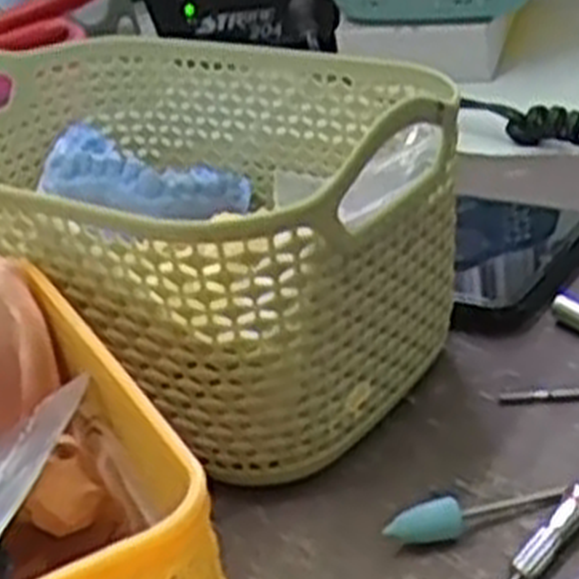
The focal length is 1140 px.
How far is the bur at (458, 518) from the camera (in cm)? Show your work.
Edge pixels: (383, 527), (562, 497)
Physical size ≈ 4.5 cm
Size in the image = √((562 − 383)² + (527 − 497)²) = 181 px
Depth = focal length × physical size / size in the image = 1140 × 4.5 / 181 = 28.3 cm
